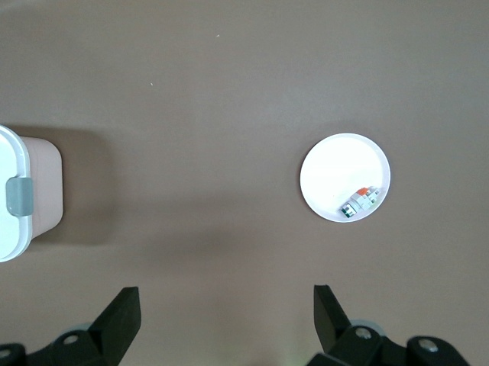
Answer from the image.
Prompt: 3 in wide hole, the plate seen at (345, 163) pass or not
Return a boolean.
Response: false

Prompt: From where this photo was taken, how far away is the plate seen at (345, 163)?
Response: approximately 61.5 cm

